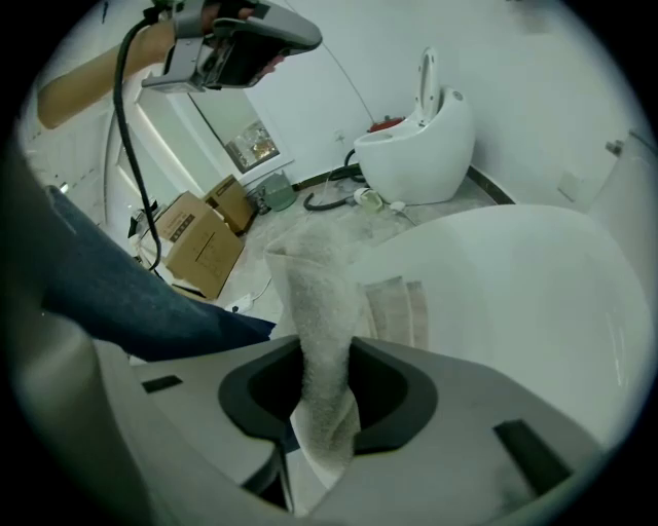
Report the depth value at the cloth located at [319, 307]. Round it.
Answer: approx. 0.10 metres
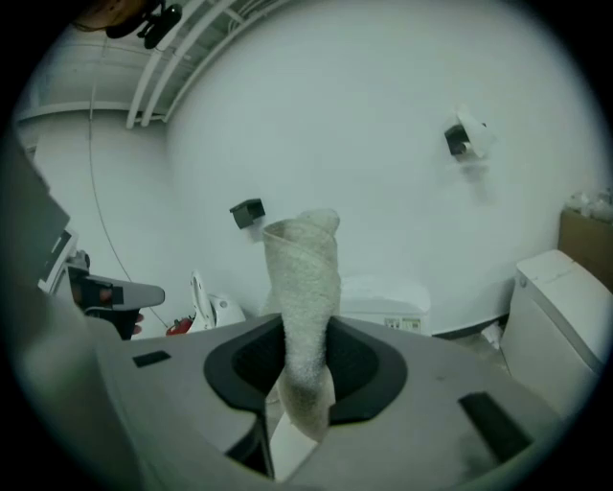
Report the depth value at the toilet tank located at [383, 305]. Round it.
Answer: approx. 0.39 metres
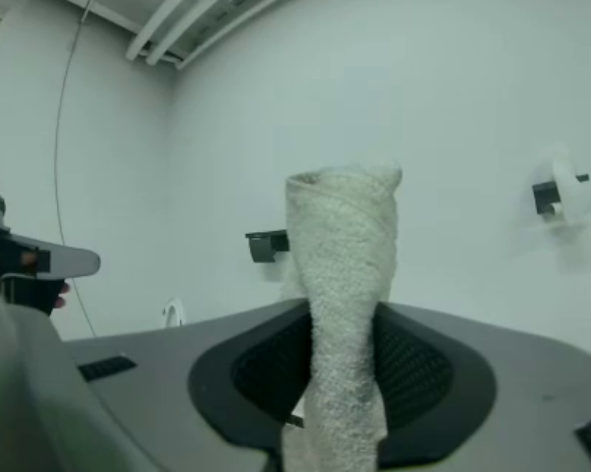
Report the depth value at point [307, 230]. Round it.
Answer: approx. 0.11 metres
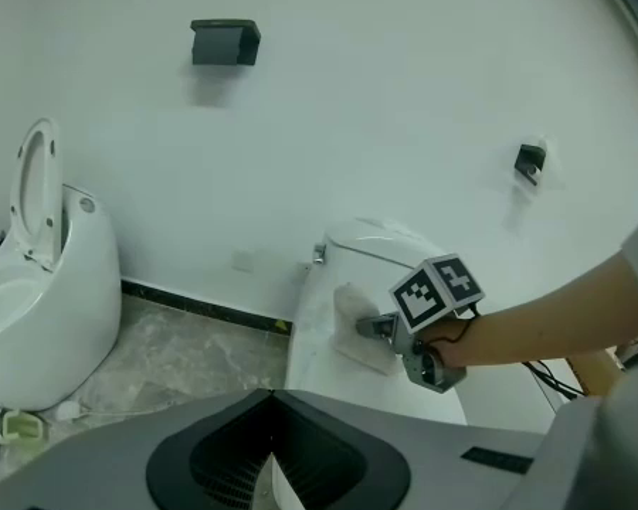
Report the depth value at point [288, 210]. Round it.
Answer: approx. 0.74 metres
